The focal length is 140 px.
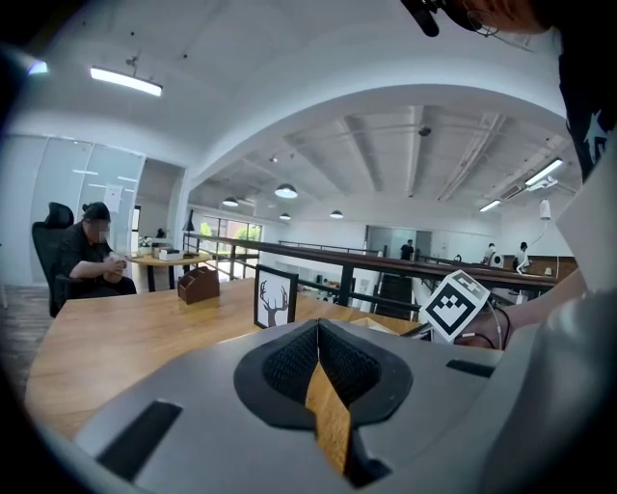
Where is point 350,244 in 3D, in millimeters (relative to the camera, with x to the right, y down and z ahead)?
(1530, -108, 6081)

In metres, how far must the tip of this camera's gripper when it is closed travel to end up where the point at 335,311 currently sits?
0.549

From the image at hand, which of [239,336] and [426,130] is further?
[426,130]

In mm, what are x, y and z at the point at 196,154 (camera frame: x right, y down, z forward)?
(-2589, -2027, 2367)

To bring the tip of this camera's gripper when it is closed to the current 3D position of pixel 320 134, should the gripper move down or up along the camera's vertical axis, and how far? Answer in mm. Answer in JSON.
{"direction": "up", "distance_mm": 2827}

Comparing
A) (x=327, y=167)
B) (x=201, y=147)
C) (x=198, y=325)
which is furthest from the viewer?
(x=327, y=167)

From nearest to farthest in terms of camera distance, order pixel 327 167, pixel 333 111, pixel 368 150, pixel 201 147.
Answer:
pixel 333 111 < pixel 201 147 < pixel 368 150 < pixel 327 167

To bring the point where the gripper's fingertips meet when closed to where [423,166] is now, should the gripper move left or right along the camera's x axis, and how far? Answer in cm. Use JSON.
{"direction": "right", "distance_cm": 317.1}

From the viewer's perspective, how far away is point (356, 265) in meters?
0.791

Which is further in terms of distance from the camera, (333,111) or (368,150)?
(368,150)

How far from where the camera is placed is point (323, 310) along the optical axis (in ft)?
1.979

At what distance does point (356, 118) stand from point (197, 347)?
12.621 ft

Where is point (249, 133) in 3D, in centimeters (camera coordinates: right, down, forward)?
(-77.3, -135.1, 139.5)

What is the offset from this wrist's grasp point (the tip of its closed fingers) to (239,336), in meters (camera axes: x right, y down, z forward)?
(-0.225, 0.206, 0.249)

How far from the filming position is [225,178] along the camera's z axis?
5.082 meters

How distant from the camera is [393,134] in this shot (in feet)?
8.671

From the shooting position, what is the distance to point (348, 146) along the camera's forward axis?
3347 millimetres

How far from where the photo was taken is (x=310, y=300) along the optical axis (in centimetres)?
69.2

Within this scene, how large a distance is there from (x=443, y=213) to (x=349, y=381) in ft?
22.365

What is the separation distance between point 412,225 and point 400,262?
5.607 metres

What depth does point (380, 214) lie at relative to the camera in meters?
5.619

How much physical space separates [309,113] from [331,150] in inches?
122.91

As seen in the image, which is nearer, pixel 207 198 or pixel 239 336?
pixel 239 336

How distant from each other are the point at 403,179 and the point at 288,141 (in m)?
4.036

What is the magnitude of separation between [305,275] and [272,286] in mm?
6542

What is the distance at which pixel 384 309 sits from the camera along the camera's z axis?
4303 millimetres

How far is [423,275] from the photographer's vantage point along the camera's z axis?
2.010 feet
